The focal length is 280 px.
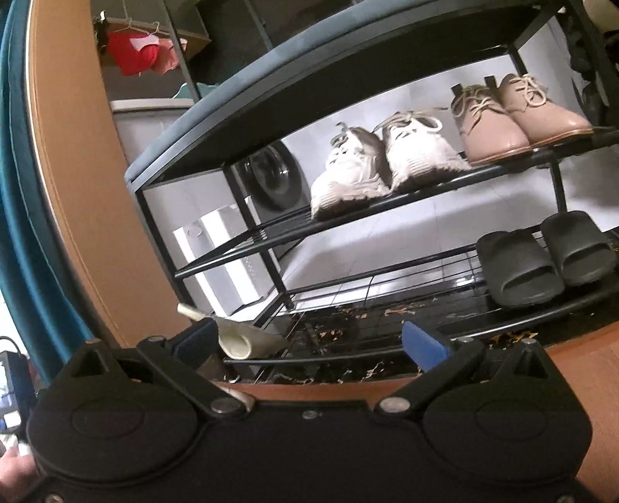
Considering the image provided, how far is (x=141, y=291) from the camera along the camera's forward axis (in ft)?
2.555

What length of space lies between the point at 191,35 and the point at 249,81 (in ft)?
6.130

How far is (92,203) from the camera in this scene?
68.2 cm

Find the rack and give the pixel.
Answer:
(353,213)

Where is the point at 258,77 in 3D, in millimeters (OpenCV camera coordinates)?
(-62, -211, 302)

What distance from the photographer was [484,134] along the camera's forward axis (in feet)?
0.890

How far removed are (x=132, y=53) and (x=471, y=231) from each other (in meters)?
1.730

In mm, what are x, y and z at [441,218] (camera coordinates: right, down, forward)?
(499, -124, 1013)

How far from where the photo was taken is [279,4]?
1514 millimetres

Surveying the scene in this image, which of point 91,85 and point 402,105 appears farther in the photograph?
point 402,105

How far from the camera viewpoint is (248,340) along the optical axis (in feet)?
1.500

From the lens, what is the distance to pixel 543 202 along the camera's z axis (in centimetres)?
70.2

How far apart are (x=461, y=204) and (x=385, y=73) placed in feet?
2.718

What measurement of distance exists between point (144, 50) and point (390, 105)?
1432mm

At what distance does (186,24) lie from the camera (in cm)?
144.5

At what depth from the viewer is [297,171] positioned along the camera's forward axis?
5.784 feet

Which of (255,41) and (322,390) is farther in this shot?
(255,41)

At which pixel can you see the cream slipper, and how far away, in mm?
[247,340], 457 mm

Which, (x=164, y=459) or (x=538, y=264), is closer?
(x=164, y=459)
